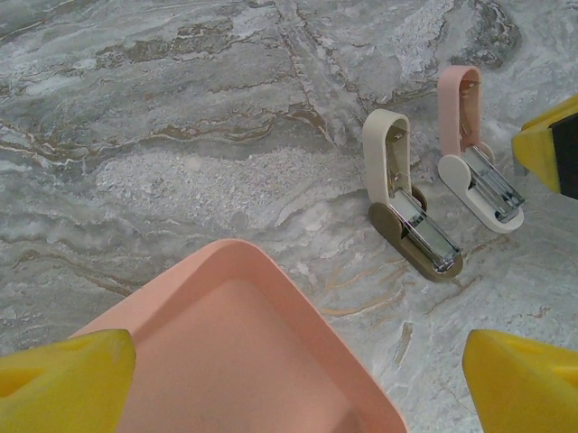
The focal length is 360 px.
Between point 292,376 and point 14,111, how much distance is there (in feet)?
0.884

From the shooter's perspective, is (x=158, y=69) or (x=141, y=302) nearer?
(x=141, y=302)

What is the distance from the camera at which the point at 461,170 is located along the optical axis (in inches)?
9.27

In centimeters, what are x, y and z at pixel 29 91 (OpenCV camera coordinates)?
(-20.1, -9.5, 26.6)

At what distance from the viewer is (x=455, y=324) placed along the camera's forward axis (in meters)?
0.208

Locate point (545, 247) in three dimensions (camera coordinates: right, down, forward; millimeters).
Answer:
(169, 21, 236)

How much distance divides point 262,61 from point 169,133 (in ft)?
0.342

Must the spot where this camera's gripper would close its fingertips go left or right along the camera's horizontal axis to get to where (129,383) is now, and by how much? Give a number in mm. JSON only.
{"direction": "left", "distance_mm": 44}

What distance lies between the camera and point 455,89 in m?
0.205

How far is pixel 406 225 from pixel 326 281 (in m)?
0.059

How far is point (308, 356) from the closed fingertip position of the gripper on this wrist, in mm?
108

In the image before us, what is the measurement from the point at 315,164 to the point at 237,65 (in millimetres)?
116

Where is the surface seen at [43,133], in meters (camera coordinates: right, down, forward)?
(-0.178, -0.060, 0.250)

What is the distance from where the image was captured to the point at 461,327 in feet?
0.682

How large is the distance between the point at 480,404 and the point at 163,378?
0.154m

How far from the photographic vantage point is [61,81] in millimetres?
273

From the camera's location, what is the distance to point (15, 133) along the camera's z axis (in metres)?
0.249

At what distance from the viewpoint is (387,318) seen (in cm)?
20.7

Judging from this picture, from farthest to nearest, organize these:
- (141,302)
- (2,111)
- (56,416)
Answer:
(2,111)
(141,302)
(56,416)

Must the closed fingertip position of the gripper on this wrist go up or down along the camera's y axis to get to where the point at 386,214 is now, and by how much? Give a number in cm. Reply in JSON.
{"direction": "up", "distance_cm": 3.7}

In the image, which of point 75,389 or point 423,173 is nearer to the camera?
point 75,389

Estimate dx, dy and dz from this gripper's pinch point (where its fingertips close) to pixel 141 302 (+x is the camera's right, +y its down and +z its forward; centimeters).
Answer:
(-7.2, 0.5, 7.1)

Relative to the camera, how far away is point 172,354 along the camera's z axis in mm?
188

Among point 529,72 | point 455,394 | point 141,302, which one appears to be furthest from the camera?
point 529,72

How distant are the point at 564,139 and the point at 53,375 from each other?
203 millimetres

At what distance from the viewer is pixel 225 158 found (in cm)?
25.1
